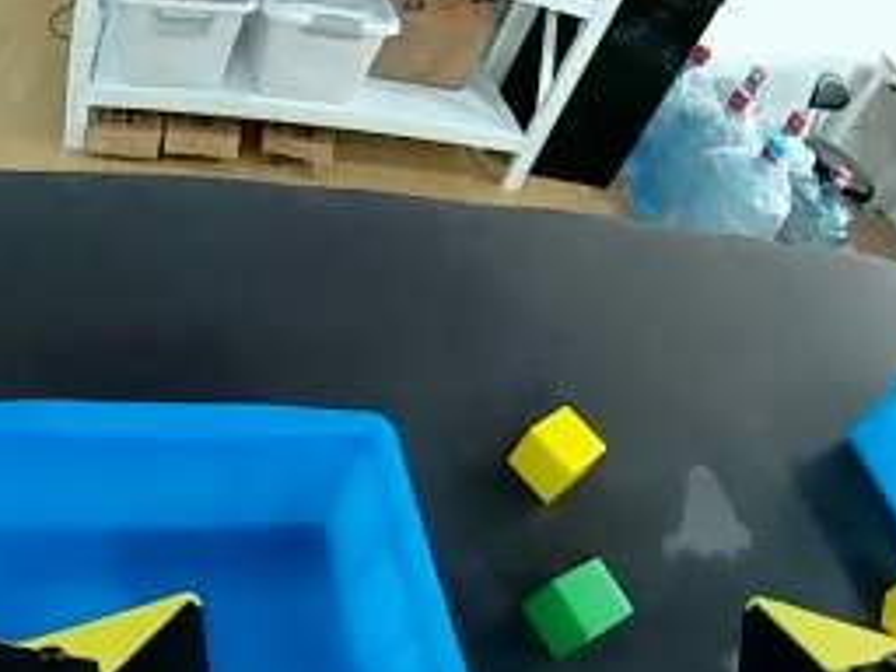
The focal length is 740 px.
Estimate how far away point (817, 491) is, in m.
0.448
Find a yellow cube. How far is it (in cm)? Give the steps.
Position in the image: (554, 453)
Edge pixels: (524, 485), (585, 423)
Apparent size = √((585 − 524)² + (485 − 423)²) = 87 px
Actual size ≈ 4.3 cm
Distance = focal length × actual size / apparent size = 740 × 4.3 / 87 = 36.6 cm
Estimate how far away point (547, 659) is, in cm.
30.0
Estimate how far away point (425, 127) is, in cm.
166.9
